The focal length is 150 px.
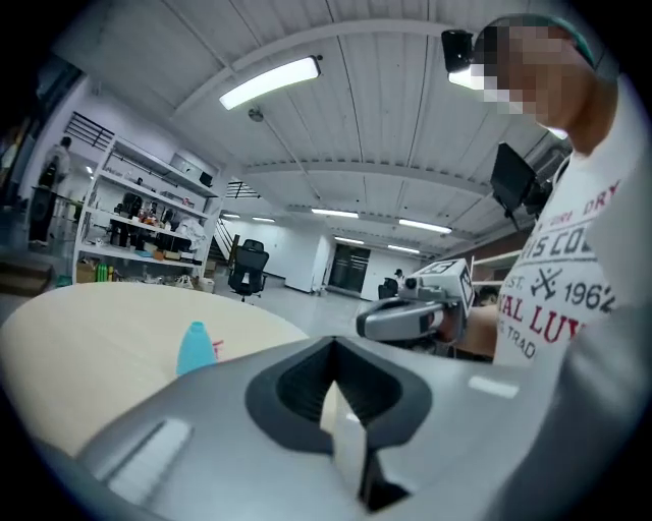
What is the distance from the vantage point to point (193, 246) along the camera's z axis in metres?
1.925

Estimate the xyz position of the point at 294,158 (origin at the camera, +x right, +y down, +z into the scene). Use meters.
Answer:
(-0.584, -1.737, 2.270)

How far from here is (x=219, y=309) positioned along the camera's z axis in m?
0.589

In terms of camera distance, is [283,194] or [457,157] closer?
[457,157]

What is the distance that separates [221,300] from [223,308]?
0.354ft

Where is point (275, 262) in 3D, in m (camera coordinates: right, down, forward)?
(-2.017, 0.037, 5.541)

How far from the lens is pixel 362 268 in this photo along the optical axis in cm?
538.9

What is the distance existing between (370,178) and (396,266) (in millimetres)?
3564

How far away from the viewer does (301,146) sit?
2141 millimetres

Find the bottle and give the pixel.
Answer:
(195, 349)

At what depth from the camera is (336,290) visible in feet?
18.011

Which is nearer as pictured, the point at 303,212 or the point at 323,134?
the point at 323,134

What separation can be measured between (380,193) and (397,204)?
21.06 inches

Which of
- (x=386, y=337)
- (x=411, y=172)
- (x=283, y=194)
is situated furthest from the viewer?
(x=283, y=194)

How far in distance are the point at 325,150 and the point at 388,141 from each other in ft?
3.252

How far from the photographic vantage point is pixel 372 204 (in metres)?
3.589

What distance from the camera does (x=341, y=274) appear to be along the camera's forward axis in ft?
18.153

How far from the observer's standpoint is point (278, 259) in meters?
5.520
